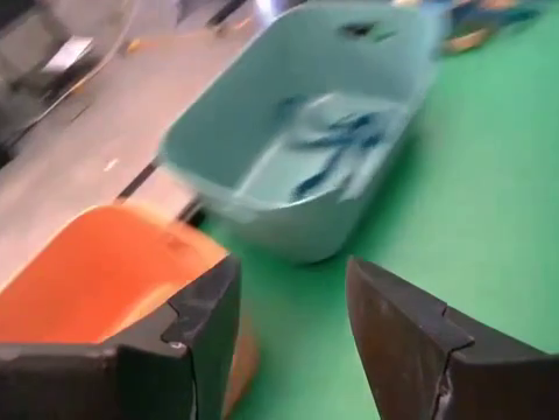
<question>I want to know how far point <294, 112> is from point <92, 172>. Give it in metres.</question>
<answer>1.79</answer>
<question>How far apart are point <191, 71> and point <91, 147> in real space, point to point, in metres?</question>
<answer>0.77</answer>
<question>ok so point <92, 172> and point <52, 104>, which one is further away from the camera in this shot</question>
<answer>point <52, 104></answer>
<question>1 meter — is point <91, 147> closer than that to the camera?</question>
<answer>no</answer>
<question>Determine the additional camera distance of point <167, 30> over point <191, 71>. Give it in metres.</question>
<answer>0.48</answer>
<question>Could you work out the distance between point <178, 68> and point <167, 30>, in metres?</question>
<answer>0.64</answer>
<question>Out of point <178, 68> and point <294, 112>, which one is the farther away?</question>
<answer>point <178, 68></answer>
